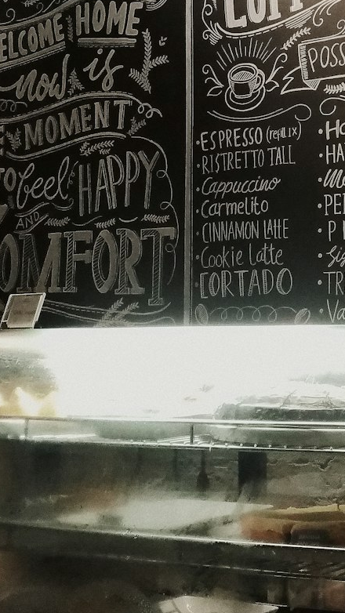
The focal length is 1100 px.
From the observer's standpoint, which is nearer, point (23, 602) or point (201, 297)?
point (23, 602)

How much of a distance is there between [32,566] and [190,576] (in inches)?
14.3

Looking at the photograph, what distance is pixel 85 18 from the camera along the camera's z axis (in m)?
3.18

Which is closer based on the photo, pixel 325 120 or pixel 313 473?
pixel 313 473

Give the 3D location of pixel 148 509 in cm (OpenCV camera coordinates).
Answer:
(-5, 41, 222)

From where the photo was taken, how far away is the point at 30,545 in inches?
88.7

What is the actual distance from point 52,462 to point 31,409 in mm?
124

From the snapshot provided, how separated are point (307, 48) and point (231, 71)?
222 millimetres

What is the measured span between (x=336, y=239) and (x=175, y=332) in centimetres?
61

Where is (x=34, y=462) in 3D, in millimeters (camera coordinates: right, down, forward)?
(-297, 337, 2402)

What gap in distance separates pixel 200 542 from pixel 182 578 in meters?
0.08

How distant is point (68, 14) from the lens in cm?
321

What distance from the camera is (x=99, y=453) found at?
236 centimetres

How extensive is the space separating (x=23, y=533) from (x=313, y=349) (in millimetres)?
696

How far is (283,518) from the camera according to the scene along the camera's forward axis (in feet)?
6.73

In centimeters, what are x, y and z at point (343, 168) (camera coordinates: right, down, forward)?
(43, -35, 274)

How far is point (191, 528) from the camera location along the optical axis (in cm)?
212

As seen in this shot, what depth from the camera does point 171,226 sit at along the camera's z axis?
9.76 feet

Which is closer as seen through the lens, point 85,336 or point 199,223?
point 85,336

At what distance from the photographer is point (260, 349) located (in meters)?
2.20

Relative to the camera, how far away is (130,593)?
2.12 m
